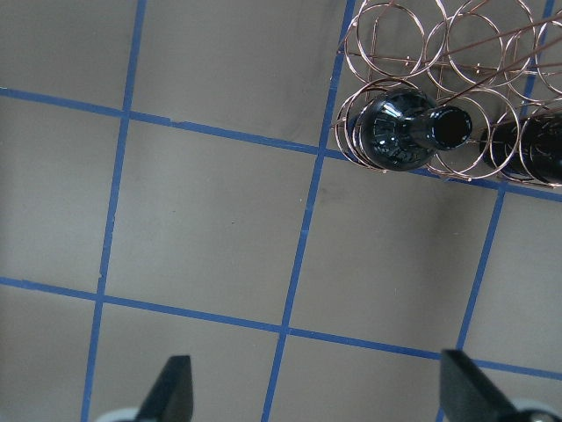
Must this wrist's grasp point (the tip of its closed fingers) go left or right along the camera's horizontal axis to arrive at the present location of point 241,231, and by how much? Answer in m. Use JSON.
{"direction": "left", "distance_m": 0.067}

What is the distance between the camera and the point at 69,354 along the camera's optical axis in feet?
1.77

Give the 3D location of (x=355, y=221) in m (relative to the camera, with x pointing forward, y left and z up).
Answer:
(0.520, -0.088, -0.018)

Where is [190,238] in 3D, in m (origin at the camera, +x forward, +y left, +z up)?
(0.520, 0.123, -0.039)

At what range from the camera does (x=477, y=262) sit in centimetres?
53.1

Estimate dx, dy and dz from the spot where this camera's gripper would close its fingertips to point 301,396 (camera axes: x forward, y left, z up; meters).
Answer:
(0.396, -0.010, -0.198)

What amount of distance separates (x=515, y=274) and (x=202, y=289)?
0.41 meters

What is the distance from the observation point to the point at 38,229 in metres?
0.51

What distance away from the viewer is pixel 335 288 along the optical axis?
0.53m

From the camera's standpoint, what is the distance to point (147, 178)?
19.97 inches

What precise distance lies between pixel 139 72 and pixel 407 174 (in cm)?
35.2

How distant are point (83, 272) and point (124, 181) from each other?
0.13 m

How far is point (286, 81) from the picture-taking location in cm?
49.3

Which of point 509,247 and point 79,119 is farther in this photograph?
point 509,247

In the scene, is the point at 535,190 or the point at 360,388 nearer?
the point at 535,190

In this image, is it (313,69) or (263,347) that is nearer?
(313,69)

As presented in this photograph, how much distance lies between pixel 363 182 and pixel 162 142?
256mm

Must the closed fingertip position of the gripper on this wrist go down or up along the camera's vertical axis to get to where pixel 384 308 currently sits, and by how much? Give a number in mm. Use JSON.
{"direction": "down", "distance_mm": 72}

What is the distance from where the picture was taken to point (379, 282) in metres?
0.53

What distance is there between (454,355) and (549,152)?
31.0 cm

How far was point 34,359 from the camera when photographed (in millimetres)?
540

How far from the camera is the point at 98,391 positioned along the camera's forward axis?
54.9 centimetres

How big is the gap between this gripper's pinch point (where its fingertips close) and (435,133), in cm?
16.6

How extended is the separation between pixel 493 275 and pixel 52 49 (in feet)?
2.04

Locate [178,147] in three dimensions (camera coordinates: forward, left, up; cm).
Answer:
(50.2, 13.3, 7.6)
